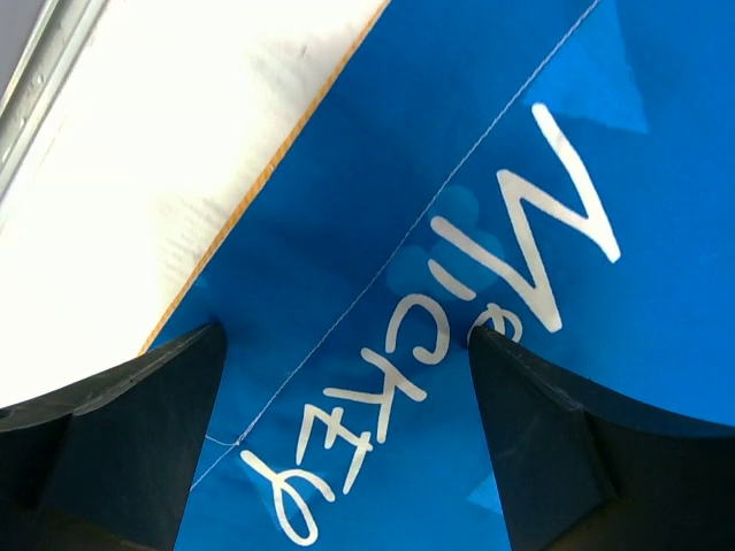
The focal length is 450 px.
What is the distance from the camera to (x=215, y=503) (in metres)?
0.18

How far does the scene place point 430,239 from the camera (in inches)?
5.39

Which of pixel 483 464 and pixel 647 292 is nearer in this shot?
pixel 647 292

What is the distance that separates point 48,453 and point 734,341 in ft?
0.61

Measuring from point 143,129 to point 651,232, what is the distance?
154 millimetres

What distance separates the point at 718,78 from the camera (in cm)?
12.1

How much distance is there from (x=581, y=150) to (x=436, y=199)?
42mm

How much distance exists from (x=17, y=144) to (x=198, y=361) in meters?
0.09

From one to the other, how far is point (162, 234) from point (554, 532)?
5.11 inches

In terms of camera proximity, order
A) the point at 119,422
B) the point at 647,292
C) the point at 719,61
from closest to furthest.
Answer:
1. the point at 119,422
2. the point at 719,61
3. the point at 647,292

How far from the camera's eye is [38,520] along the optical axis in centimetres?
6.7

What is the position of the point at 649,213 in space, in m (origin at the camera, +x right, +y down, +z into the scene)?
(0.084, -0.018, 0.133)

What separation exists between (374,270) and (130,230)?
7.8 cm

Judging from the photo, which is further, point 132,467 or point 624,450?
point 132,467

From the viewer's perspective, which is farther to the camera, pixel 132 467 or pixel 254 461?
pixel 254 461

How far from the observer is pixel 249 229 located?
0.14m

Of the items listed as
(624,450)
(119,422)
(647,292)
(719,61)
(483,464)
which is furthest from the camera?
(483,464)

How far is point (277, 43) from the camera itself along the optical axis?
12.1cm

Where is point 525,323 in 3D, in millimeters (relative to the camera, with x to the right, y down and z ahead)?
(51, 16, 146)

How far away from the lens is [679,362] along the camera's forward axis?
0.15 metres

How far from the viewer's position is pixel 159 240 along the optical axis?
14.0cm

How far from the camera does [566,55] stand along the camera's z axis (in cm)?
11.9

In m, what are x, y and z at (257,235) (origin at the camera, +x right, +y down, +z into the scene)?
(-0.034, -0.012, 0.138)
